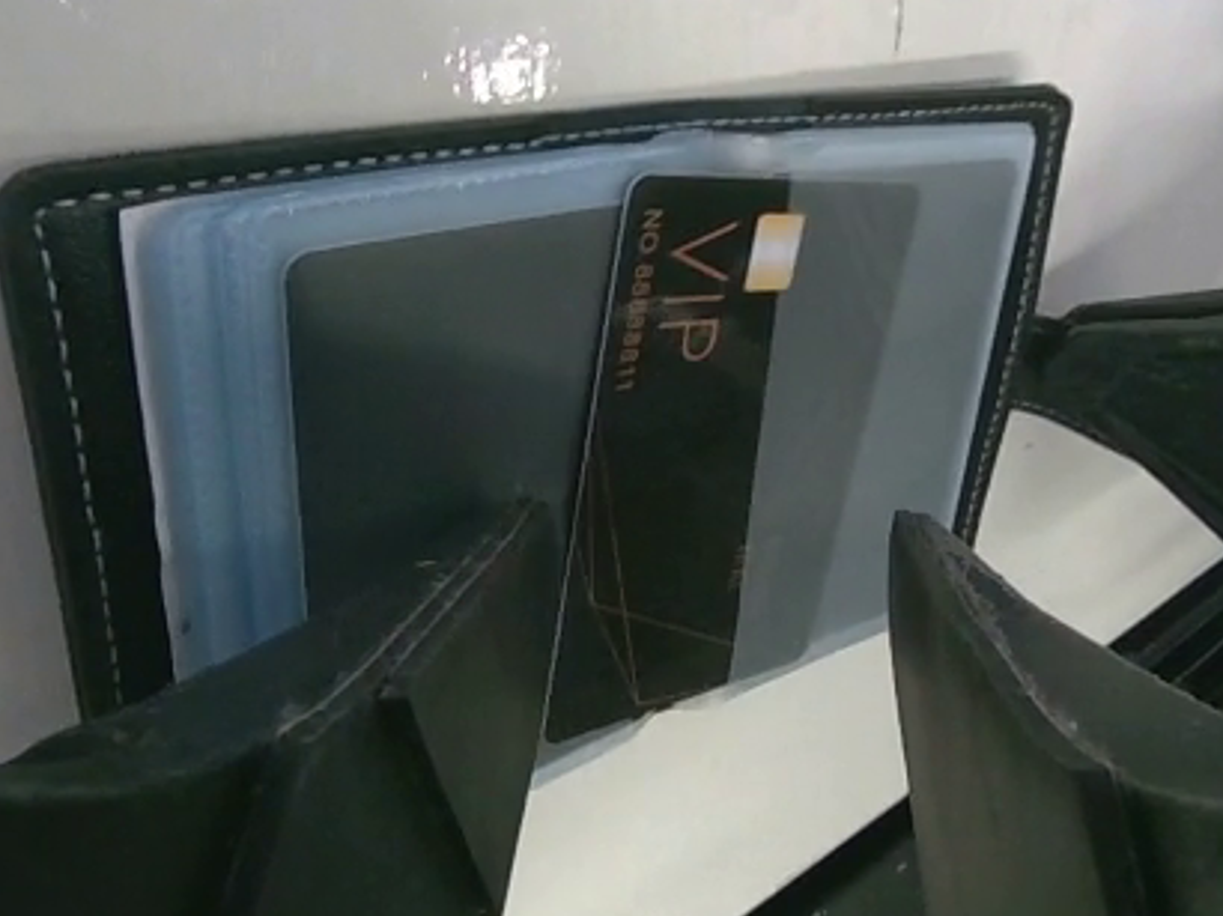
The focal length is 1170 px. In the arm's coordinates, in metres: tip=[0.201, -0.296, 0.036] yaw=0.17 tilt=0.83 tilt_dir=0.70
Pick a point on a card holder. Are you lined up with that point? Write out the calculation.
Card holder: at (61, 213)
Going straight down, the gripper lands at: (630, 466)
Offset right in the image ≈ -0.058 m
Offset up in the image ≈ 0.051 m
Image right, in the arm's axes = (cos(yaw), sin(yaw)) = (cos(0.17), sin(0.17)) = (0.986, 0.169)
Image up, in the arm's axes = (-sin(yaw), cos(yaw)) = (-0.169, 0.986)
Move = offset right × image right + offset up × image up = -0.058 × (0.986, 0.169) + 0.051 × (-0.169, 0.986) = (-0.066, 0.040) m
New position = tip + move = (0.201, -0.296) + (-0.066, 0.040) = (0.135, -0.256) m
Distance to move = √((-0.066)² + 0.040²) = 0.077 m
Lined up (within 0.02 m)? 0.077 ≥ 0.02, so no
